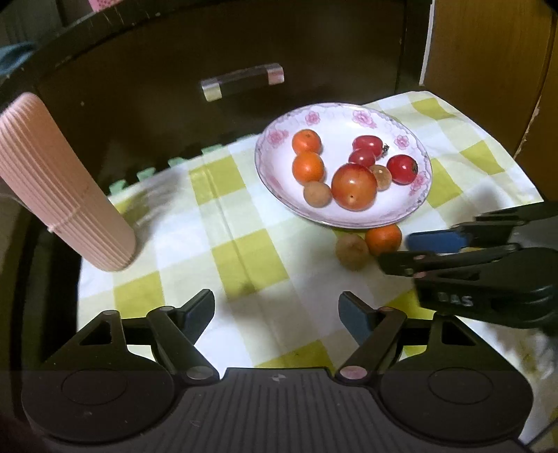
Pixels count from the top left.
The range from the camera to the ribbed pink cylinder at (63, 185) is 5.5 in.
Ranking the white flowered plate at (349, 115) and the brown fruit at (352, 252) by depth, the farther comes out as the white flowered plate.
Of the surface at (126, 263) and the surface at (433, 259), the camera is closer to the surface at (433, 259).
The dark drawer cabinet at (227, 52) appears at a camera distance of 9.0 in.
Along the camera's viewing axis, the surface at (66, 319) is 8.1 in out.
The z-distance from the camera to the surface at (208, 281) is 8.9 in.
The depth of the surface at (78, 137) is 9.1 in.
The camera depth at the surface at (294, 259) is 9.2 in.
